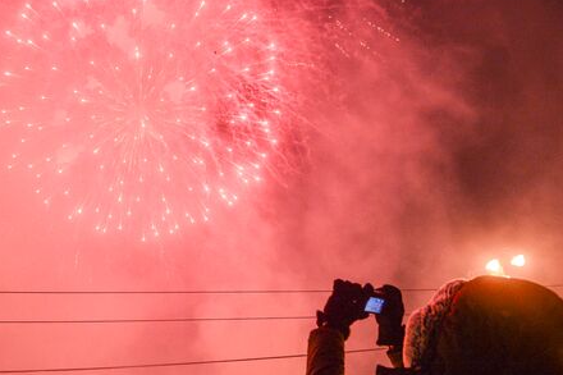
What's the z-distance of the glove at <390, 318> from the camera (cm)? Round it. Number only. 105
How far apart, point to point, are the glove at <390, 318> and the spot at pixel <561, 366> (cm)? Round it. Number only. 43
Any idea how far the spot at pixel <550, 305> is from the spot at pixel <541, 365> (cm)? Round it. Number only. 9
Does the spot at pixel <541, 365> fall at a range of less than 90 cm from the camera? Yes or no? Yes
